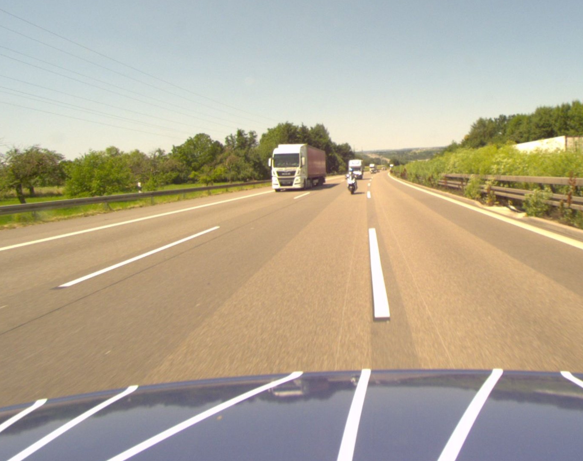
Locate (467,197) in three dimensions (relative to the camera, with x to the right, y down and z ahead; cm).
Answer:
(824, -148, 1694)

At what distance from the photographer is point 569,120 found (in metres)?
52.4

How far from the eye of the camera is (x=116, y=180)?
48.7m

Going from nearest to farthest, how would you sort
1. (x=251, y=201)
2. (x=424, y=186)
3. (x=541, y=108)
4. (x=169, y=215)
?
1. (x=169, y=215)
2. (x=251, y=201)
3. (x=424, y=186)
4. (x=541, y=108)

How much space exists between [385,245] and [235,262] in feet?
10.1

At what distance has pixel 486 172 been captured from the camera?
14970 millimetres

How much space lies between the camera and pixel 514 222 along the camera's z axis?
10656mm

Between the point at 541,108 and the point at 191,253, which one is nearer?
the point at 191,253

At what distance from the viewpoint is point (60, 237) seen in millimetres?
13180

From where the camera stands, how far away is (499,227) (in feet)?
32.6

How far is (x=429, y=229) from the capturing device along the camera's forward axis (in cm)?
1038

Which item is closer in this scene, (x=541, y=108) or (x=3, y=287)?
(x=3, y=287)

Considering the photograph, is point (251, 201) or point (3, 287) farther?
point (251, 201)

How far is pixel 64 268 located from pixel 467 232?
29.2ft

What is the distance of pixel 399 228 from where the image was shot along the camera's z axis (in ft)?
35.4

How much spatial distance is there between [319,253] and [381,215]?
21.7 ft

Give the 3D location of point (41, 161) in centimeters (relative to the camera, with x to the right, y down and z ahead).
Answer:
(-2062, -621, 3738)

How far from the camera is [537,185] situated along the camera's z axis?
33.6ft

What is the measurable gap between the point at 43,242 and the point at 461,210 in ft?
43.8

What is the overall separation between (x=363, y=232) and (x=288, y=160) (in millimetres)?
24460

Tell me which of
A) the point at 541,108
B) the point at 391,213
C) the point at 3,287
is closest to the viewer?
the point at 3,287

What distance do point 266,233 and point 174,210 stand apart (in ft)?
35.5

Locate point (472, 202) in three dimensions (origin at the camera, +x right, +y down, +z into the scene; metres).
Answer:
(7.82, -1.14, 15.56)
